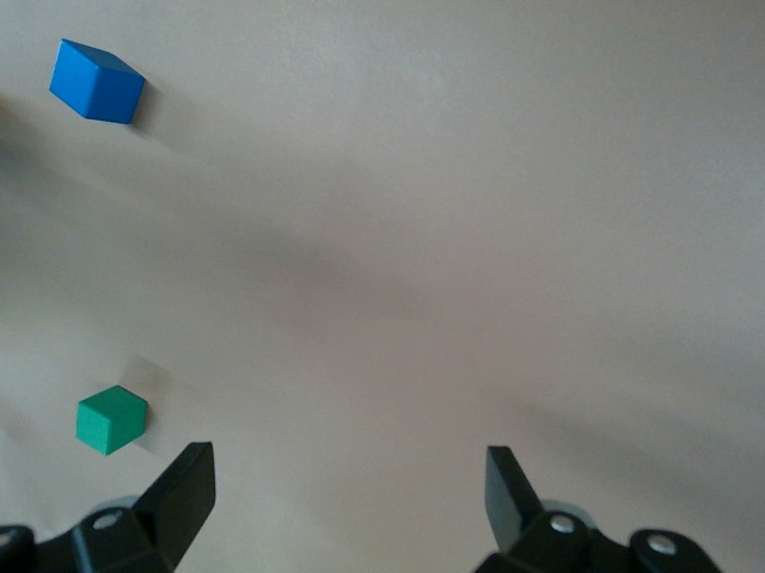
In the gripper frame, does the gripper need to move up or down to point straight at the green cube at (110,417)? Down
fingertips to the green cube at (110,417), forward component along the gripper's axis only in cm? 32.4 centimeters
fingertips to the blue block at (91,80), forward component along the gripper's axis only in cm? 26.7 centimeters
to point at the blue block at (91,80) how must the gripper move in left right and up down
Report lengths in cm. Left: 24.5 centimeters / up: 21.3 centimeters
